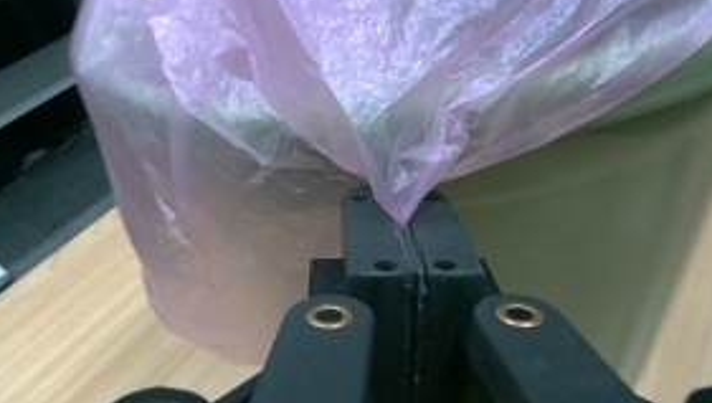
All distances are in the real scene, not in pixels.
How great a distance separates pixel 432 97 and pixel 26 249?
5.922 ft

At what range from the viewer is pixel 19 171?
1.961 metres

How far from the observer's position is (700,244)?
0.311 metres

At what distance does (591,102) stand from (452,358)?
54mm

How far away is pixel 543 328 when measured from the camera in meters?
0.072

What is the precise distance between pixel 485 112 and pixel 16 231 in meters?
1.922

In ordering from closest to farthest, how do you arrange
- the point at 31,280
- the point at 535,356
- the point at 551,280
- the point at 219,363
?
1. the point at 535,356
2. the point at 551,280
3. the point at 219,363
4. the point at 31,280

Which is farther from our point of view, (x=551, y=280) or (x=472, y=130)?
(x=551, y=280)

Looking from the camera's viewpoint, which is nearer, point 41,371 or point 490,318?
point 490,318

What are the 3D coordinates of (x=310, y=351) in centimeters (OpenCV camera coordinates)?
(-0.6, 1.8, 6.7)

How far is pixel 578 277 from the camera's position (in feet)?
0.553

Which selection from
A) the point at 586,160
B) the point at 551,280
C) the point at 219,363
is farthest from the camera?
the point at 219,363

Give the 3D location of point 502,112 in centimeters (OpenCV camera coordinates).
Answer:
(2.8, -1.7, 10.6)

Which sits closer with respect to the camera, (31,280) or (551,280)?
(551,280)

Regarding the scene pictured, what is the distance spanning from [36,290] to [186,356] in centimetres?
15.9

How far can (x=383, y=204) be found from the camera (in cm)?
11.1

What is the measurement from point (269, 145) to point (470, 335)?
68 millimetres

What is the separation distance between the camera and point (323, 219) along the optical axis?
5.57 inches

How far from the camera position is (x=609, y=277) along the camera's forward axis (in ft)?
0.561

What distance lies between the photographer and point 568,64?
4.03 inches

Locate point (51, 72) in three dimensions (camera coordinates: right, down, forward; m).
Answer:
(-1.022, -0.434, 1.840)

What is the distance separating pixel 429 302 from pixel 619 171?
0.073 m

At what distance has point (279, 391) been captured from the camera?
60mm
